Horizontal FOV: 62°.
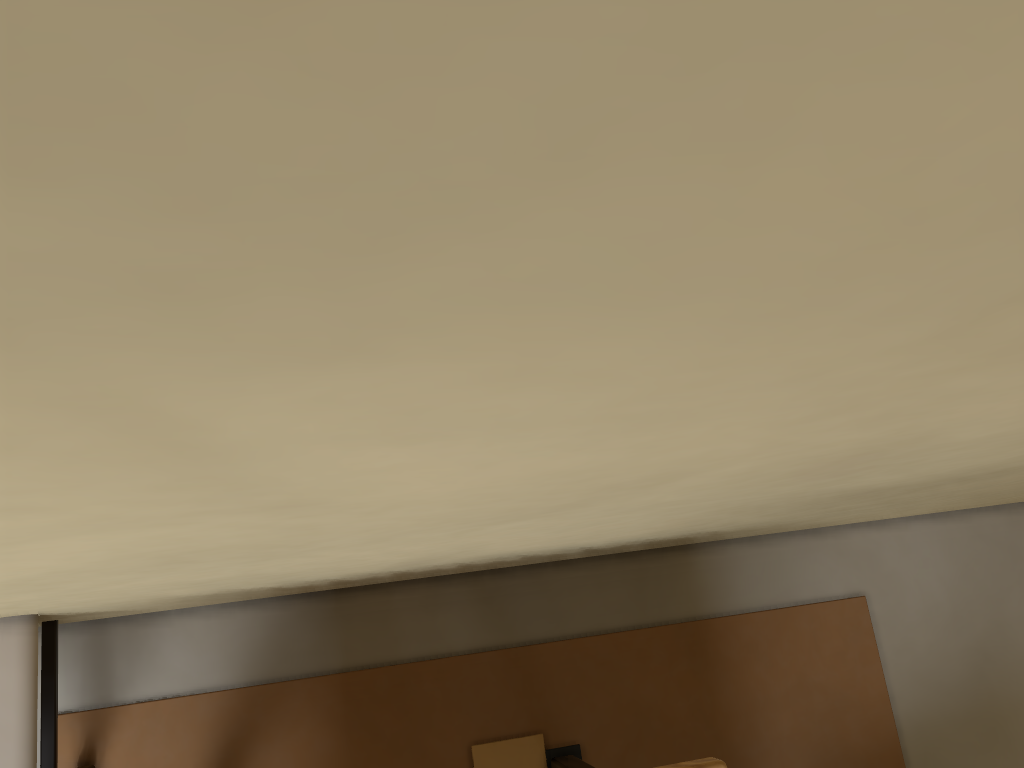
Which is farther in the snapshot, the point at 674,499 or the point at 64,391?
the point at 674,499

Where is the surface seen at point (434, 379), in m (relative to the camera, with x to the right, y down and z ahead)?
(-0.038, -0.002, 0.411)

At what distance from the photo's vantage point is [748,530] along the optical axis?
2.06 m

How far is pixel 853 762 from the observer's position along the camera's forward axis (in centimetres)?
221.5

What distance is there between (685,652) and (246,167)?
86.96 inches

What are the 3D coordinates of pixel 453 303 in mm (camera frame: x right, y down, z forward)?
(-22, -30, 316)

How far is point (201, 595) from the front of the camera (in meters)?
1.69

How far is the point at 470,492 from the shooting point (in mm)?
799

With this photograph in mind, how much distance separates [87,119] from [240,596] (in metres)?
1.86

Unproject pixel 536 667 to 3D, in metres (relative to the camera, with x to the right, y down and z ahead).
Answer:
(0.062, 0.717, 2.138)

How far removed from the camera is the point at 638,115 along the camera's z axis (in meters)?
0.21

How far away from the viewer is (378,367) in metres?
0.38

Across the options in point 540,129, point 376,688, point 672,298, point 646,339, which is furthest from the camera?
point 376,688

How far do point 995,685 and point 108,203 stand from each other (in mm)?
2733

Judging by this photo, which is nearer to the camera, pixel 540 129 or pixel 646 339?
pixel 540 129

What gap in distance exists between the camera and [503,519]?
1069 mm

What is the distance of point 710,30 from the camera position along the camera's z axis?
180 millimetres

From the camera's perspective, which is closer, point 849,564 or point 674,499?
point 674,499

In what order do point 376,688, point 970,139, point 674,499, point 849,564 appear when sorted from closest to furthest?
point 970,139 → point 674,499 → point 376,688 → point 849,564

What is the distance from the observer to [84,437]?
42.8 cm

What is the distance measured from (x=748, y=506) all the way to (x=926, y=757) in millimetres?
1397

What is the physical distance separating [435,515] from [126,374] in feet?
2.01

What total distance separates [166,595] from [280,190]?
4.995ft
